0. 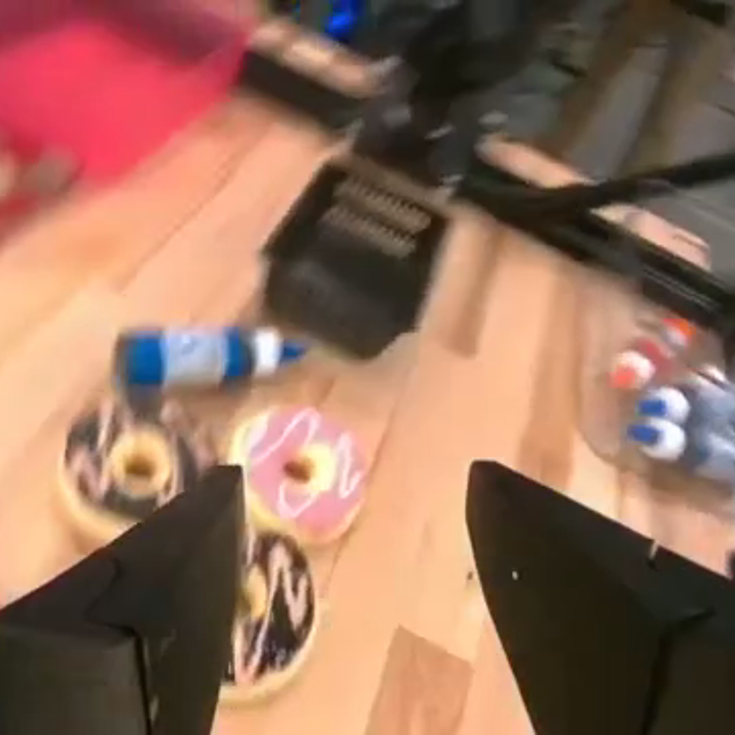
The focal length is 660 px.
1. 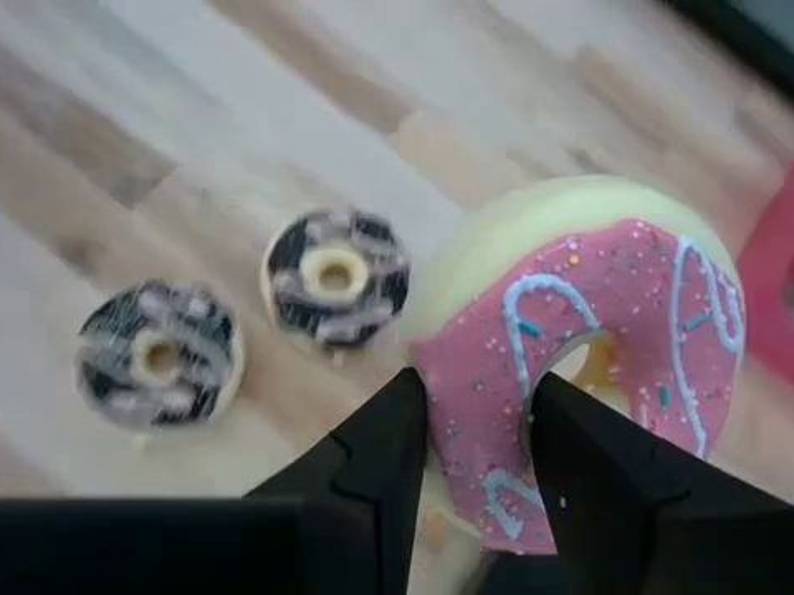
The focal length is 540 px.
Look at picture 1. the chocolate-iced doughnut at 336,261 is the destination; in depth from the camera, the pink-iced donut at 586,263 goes farther
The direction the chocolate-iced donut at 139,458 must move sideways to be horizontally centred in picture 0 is right.
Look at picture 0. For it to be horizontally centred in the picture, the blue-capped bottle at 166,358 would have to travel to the right.
